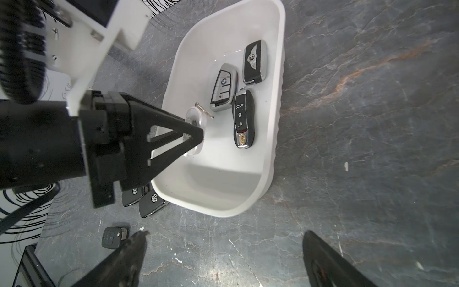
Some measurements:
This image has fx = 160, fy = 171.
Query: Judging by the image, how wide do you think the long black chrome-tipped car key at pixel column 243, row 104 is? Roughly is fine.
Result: That'd be about 3 cm.
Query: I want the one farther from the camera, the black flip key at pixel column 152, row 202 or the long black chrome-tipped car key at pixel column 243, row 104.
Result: The black flip key.
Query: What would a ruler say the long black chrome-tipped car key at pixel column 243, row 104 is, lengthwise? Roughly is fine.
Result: Maybe 8 cm.
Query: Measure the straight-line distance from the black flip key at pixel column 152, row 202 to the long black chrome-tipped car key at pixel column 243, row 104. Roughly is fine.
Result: Somewhere around 21 cm.
